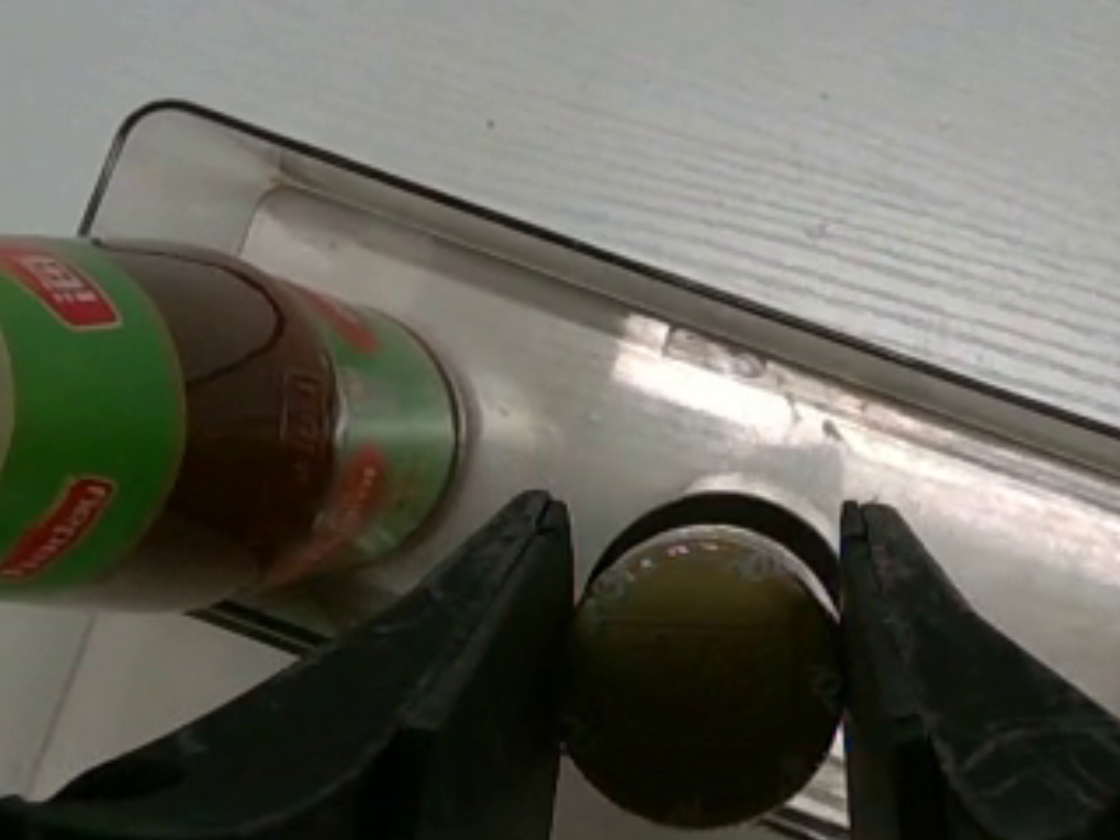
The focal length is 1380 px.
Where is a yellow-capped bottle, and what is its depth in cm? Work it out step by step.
Location: (148, 428)
Opposite edges: (54, 598), (63, 238)
Size in pixels = sqrt((63 - 54)**2 + (598 - 238)**2) = 360 px
Real size ~ 4.0 cm
Depth = focal length * real size / size in pixels = 1380 * 4.0 / 360 = 15.3 cm
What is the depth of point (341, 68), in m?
0.292
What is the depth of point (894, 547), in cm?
12.6
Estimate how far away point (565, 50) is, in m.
0.292
